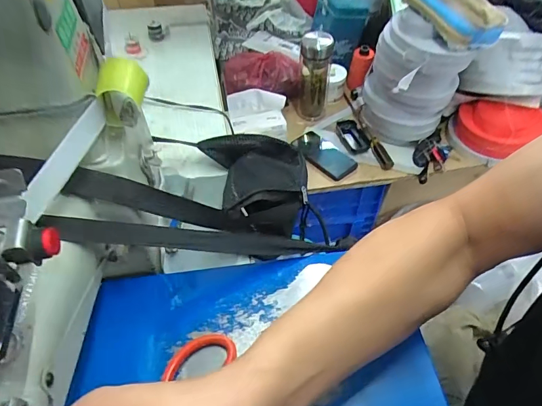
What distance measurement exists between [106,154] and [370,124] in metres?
0.783

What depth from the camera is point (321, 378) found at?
275 millimetres

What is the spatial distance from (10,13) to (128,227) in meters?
0.177

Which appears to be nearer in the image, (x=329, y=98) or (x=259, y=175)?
(x=259, y=175)

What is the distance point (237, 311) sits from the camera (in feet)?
1.334

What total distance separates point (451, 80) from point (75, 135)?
0.829 metres

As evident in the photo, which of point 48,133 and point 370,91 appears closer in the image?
point 48,133

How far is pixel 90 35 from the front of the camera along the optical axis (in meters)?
0.371

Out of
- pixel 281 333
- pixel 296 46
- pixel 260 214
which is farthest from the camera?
pixel 296 46

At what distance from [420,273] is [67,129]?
0.308 m

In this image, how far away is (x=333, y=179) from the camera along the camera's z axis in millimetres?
906

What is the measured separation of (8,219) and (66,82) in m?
0.144

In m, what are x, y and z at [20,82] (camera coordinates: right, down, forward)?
(-0.185, -0.089, 0.298)

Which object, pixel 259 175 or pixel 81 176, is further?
pixel 259 175

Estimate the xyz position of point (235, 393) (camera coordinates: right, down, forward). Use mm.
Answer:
(-21, 110, 232)

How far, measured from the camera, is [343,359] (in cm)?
28.6

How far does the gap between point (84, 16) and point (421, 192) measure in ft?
3.046

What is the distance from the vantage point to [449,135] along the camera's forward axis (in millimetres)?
1041

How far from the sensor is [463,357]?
495 millimetres

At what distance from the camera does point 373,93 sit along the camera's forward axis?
97.6cm

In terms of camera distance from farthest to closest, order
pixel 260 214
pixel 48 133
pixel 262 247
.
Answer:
pixel 260 214 > pixel 262 247 > pixel 48 133

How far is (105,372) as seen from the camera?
0.405 m

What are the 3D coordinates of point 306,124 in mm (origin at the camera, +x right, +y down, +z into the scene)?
(95, -209, 1068)
